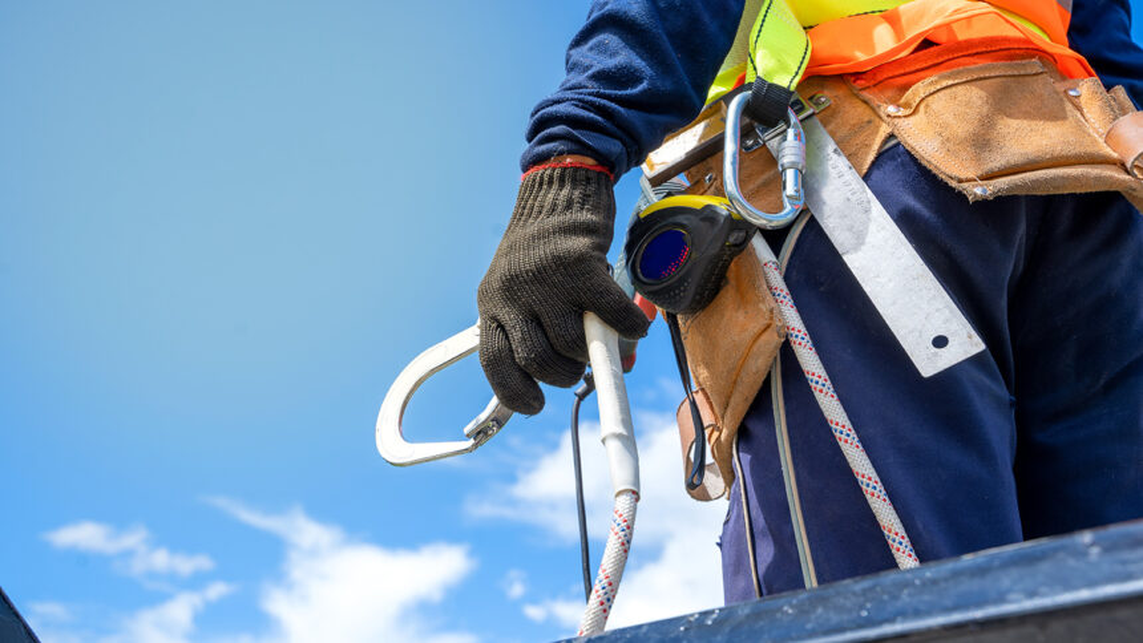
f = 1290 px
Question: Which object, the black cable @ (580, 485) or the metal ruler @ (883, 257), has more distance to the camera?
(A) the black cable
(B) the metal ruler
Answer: A

